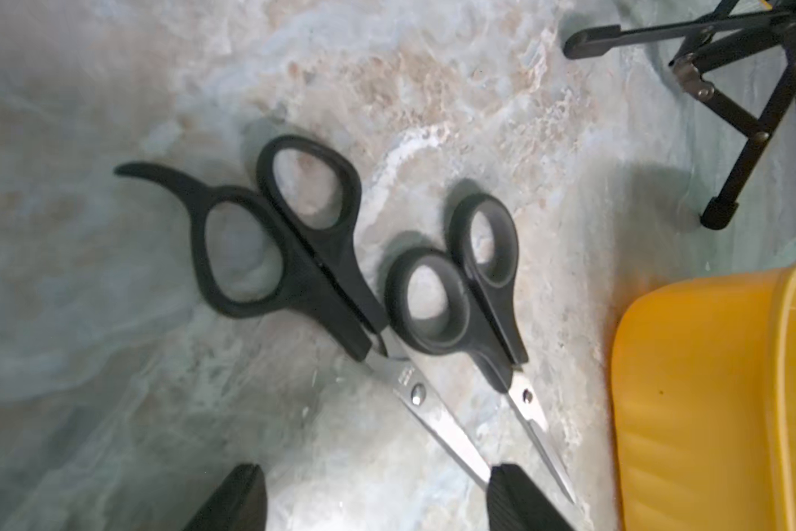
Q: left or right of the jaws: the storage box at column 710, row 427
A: right
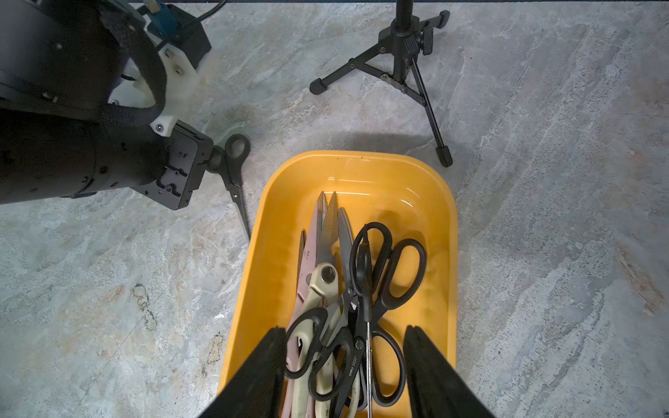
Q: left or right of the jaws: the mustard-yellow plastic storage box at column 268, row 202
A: left
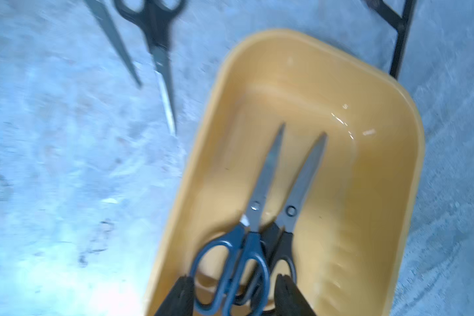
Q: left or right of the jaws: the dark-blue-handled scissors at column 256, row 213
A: right
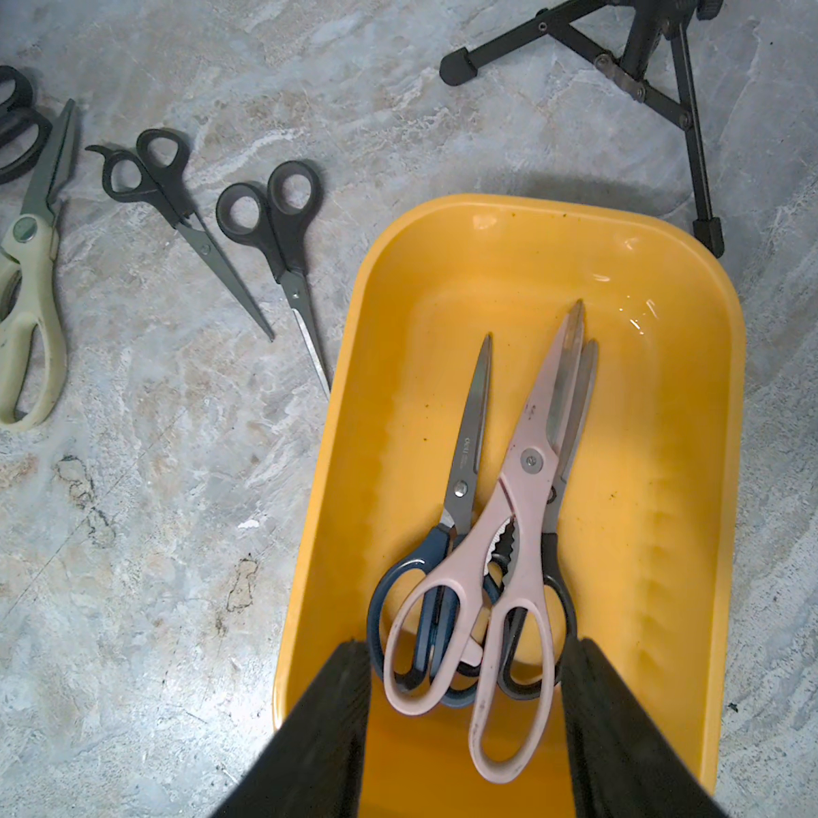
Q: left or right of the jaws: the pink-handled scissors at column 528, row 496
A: right
